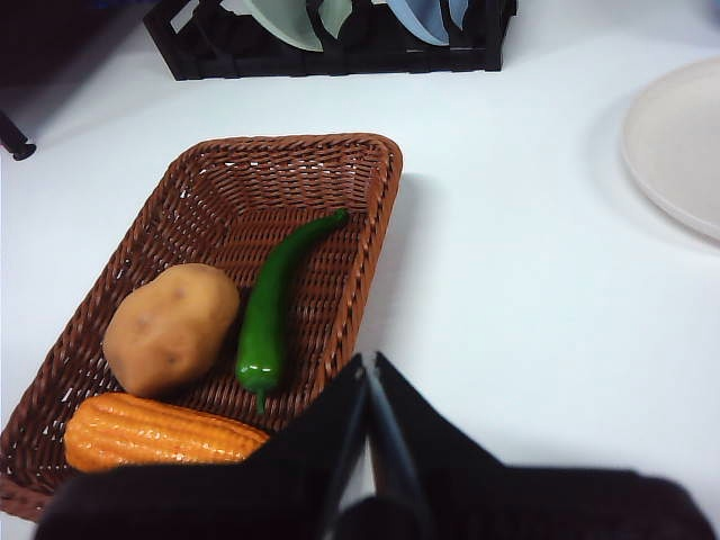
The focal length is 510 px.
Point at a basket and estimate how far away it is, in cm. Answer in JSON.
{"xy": [228, 199], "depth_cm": 44.3}
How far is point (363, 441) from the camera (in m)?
0.113
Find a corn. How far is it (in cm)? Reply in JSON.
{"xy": [116, 428], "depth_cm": 28.2}
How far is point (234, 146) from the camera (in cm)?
41.9
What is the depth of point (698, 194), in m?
0.360
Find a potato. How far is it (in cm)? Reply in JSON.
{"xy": [165, 331], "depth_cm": 30.6}
